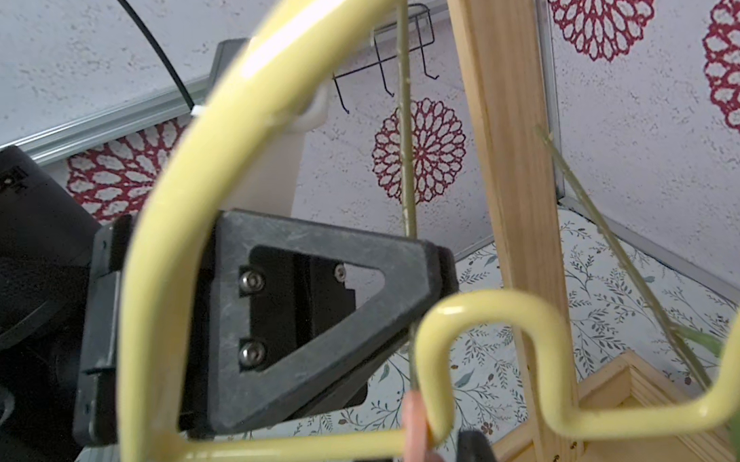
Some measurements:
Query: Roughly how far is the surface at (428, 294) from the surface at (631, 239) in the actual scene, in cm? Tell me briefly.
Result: The surface at (631, 239) lies at a distance from the surface at (428, 294) of about 67.5 centimetres.
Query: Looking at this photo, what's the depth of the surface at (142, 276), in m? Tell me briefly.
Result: The surface at (142, 276) is at a depth of 0.066 metres.
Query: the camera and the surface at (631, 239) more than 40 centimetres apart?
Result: yes
